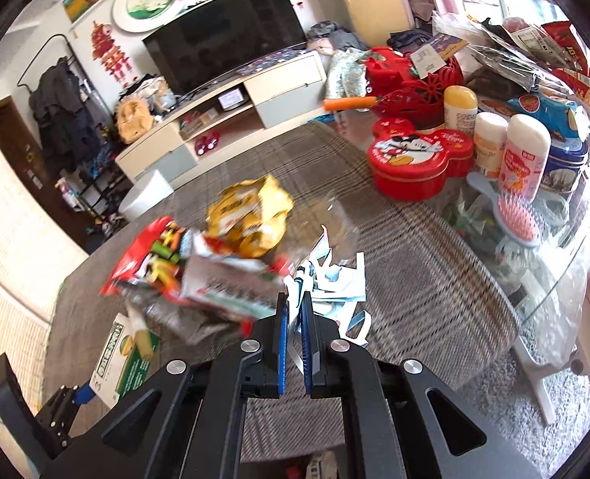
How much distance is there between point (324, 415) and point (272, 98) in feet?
4.940

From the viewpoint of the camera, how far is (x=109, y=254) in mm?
464

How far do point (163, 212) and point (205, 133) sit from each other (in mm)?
1238

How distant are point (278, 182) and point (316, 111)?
1.274 metres

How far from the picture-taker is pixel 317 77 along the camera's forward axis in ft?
4.022

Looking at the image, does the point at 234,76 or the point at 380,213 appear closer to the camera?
the point at 380,213

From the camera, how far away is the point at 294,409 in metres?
0.161

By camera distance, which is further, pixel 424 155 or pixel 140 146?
pixel 140 146

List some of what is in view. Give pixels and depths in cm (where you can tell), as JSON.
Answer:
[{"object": "red basket", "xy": [411, 86], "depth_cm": 25.7}, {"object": "pink hairbrush", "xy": [515, 217]}, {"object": "red Mickey tin", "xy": [415, 159], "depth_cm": 23.7}, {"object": "yellow wrapper", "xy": [253, 217], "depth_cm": 20.0}, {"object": "bag", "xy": [184, 271]}]

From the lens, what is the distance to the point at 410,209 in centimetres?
24.9

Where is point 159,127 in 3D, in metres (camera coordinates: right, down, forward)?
(-0.848, -0.712, 1.190)

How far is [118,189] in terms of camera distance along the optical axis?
161.5 cm

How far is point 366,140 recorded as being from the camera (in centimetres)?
36.0

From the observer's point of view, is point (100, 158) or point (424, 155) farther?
point (100, 158)

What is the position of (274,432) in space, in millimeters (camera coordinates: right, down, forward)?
(-17, 163, 150)

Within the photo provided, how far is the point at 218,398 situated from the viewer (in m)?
0.051

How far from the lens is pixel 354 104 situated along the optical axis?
34.3 cm

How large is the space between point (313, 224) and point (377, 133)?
16.4cm
